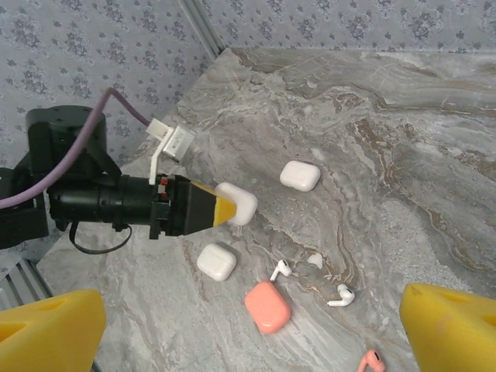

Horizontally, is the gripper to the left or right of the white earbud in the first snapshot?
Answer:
left
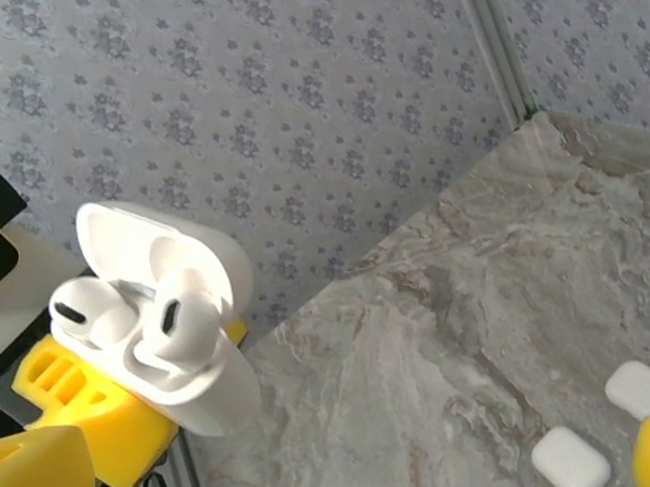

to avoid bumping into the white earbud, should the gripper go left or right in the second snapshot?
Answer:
right
